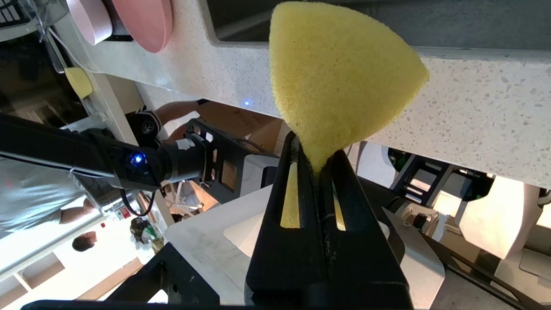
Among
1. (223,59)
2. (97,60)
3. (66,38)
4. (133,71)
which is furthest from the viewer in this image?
(66,38)

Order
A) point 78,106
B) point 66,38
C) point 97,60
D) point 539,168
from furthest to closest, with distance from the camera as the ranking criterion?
1. point 78,106
2. point 66,38
3. point 97,60
4. point 539,168

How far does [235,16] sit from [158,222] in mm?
1298

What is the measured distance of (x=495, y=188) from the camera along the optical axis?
0.872 m

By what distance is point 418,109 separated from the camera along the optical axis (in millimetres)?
274

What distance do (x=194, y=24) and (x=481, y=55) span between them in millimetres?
398

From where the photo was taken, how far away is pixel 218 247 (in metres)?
0.328

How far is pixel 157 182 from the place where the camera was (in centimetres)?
58.0

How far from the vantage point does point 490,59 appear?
0.710 ft

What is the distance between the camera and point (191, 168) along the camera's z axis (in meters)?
0.638

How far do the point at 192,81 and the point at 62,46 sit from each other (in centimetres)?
79.5

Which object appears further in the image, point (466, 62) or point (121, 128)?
point (121, 128)

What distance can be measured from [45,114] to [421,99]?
1413 mm

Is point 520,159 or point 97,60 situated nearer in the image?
point 520,159

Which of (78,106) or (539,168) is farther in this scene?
(78,106)

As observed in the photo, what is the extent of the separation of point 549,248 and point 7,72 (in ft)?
6.714

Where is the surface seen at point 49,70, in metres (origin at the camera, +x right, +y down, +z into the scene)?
(-0.875, -0.326, 1.174)

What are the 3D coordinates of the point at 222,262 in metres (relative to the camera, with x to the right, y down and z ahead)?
(-0.054, 0.109, 0.309)

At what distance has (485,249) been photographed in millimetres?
980

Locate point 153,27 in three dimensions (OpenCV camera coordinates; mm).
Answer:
(-218, -228, 540)

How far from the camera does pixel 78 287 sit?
390.3cm

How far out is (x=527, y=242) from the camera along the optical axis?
110.6 centimetres

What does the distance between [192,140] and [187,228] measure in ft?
1.126
